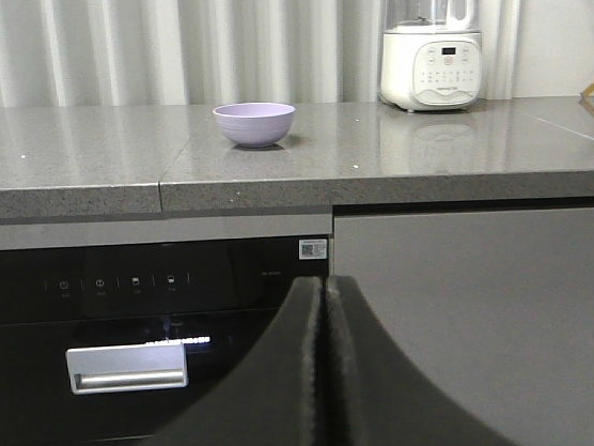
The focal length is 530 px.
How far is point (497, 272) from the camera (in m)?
0.781
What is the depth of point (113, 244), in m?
0.708
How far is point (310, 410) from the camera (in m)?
0.070
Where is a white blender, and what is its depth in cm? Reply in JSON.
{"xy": [431, 65], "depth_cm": 108.3}
